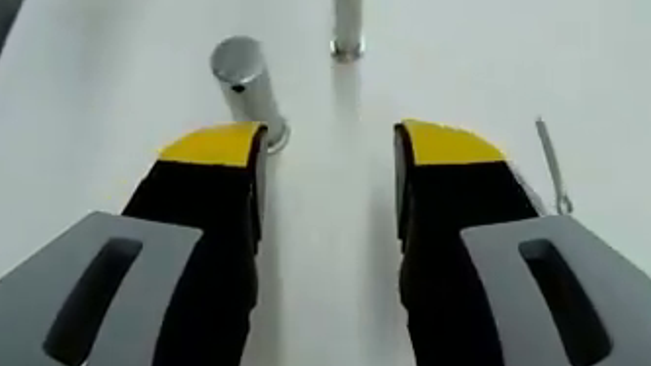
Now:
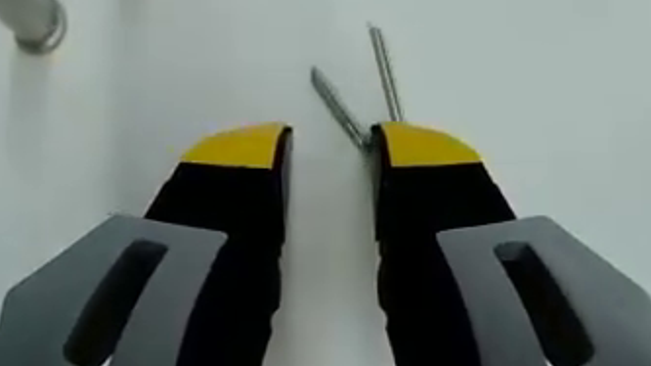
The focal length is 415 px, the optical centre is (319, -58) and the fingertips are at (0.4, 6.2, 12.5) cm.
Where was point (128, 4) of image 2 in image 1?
[344, 113]
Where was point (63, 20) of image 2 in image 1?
[288, 126]
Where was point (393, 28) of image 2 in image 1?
[552, 120]
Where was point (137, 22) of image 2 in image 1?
[356, 127]
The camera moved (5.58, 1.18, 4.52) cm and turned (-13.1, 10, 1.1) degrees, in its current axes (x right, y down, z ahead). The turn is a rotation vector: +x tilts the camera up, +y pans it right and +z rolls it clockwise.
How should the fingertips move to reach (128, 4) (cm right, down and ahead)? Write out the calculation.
Match in image 1: (344, 113)
Lens distortion: too large to triangulate
Depth by eye ≈ 15.1 cm
Right of the camera ≈ -7.6 cm
Down from the camera ≈ 2.5 cm
Offset = (right, down, depth) − fingertips = (-7.6, 2.5, 15.1) − (0.4, 6.2, 12.5) = (-8.0, -3.7, 2.6) cm
Would closing now pinch that exact spot? no
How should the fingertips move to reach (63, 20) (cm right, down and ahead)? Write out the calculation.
Match in image 1: (288, 126)
Lens distortion: too large to triangulate
Depth by eye ≈ 14.2 cm
Right of the camera ≈ -10.3 cm
Down from the camera ≈ 3.1 cm
Offset = (right, down, depth) − fingertips = (-10.3, 3.1, 14.2) − (0.4, 6.2, 12.5) = (-10.7, -3.1, 1.7) cm
Would closing now pinch that exact spot? no
